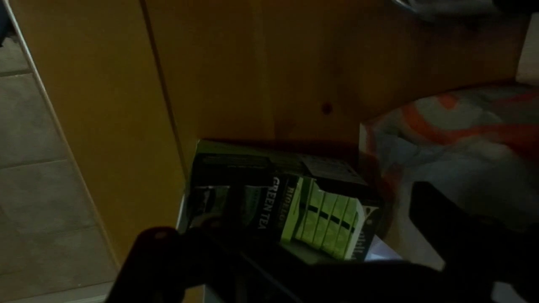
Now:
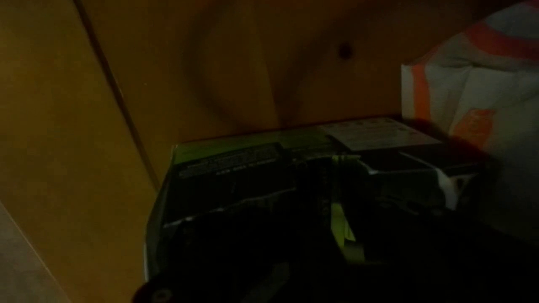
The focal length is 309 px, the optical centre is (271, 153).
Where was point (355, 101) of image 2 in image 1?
[326, 142]
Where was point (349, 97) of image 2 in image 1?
[322, 139]
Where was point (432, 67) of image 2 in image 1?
[378, 128]
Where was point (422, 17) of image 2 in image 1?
[376, 93]
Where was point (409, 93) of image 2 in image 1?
[363, 141]
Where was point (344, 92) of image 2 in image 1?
[319, 136]
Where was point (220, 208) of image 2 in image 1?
moved
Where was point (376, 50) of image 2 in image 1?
[343, 111]
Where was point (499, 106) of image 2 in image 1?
[407, 164]
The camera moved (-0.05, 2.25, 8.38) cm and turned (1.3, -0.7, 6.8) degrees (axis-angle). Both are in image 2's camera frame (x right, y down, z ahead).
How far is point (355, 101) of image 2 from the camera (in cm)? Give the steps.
Match in image 1: (326, 142)
Lens distortion: small
With the camera's turn undone = (326, 142) rotated by (-1.3, 0.7, -6.8) degrees = (329, 142)
Disparity in y = 142 - 101 = 41 px
Pixels from centre = 142 - 153 = -11 px
Depth = (focal length * move down - pixels from centre * move ahead) / disparity = (309 * 2.25 - (-11) * 8.38) / 41 = (695.25 - (-92.18)) / 41 = 787.43 / 41 = 19.2 cm
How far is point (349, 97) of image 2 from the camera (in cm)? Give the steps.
Match in image 1: (322, 139)
Lens distortion: small
With the camera's turn undone = (322, 139) rotated by (-1.3, 0.7, -6.8) degrees = (324, 140)
Disparity in y = 140 - 97 = 43 px
Pixels from centre = 140 - 153 = -13 px
Depth = (focal length * move down - pixels from centre * move ahead) / disparity = (309 * 2.25 - (-13) * 8.38) / 43 = (695.25 - (-108.94)) / 43 = 804.19 / 43 = 18.7 cm
